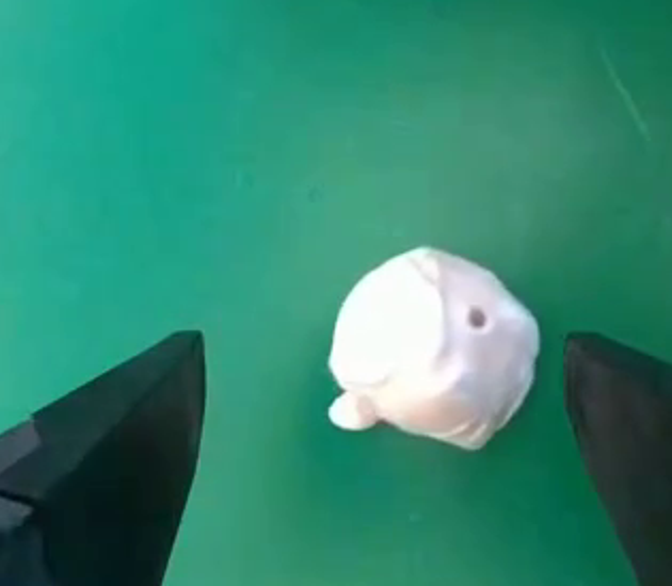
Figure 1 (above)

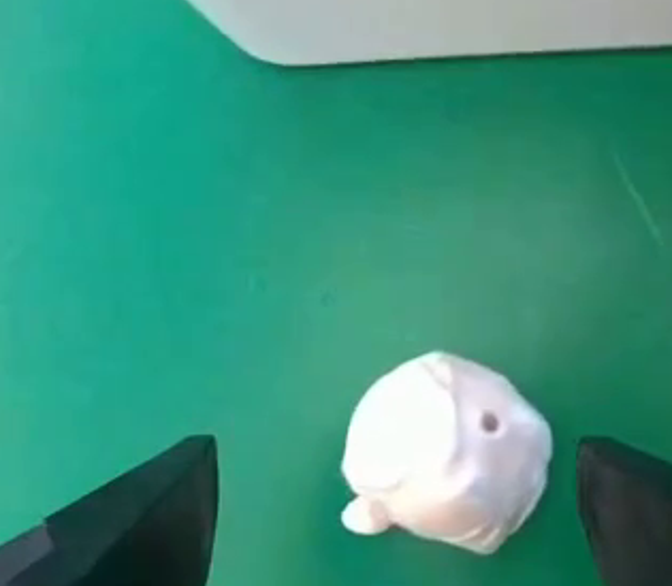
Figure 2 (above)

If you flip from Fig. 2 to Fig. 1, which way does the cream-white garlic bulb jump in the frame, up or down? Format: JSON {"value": "up"}
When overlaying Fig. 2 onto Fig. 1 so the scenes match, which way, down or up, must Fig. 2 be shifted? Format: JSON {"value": "up"}
